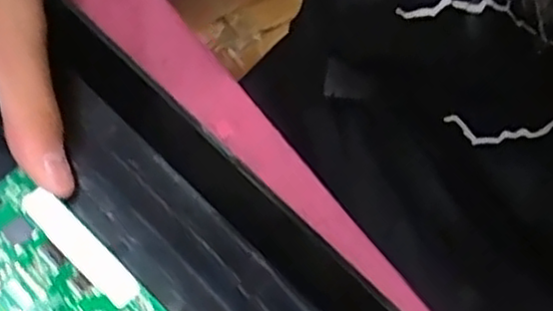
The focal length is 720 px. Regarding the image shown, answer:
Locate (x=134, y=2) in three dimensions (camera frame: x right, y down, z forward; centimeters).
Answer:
(-5.7, -6.1, 28.5)

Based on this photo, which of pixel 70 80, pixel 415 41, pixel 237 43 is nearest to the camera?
pixel 70 80

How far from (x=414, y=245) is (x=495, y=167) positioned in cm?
6.4

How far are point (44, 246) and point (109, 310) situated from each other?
32 mm

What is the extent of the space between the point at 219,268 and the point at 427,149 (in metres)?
0.191

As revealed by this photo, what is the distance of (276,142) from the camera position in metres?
0.265

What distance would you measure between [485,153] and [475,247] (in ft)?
0.167

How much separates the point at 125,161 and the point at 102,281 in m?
0.045

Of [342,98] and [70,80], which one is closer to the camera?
[70,80]

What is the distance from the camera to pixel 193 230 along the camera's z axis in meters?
0.250

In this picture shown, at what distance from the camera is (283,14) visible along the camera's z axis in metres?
0.934

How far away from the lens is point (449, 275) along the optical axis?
0.402 metres

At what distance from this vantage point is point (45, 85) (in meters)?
0.238

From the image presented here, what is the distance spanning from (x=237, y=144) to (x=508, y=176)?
18.0 cm

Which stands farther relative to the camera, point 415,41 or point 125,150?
point 415,41

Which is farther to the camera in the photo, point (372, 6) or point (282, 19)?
point (282, 19)

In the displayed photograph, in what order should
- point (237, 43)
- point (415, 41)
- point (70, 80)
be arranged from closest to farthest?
point (70, 80), point (415, 41), point (237, 43)

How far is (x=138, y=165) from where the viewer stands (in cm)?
25.4

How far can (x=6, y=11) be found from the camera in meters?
0.229

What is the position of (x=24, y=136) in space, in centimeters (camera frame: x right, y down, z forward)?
(-8.4, -0.7, 23.5)

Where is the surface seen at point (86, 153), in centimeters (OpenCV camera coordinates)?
(-6.7, -0.1, 25.0)

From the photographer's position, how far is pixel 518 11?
0.346 m

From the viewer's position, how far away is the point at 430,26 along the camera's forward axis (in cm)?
38.2
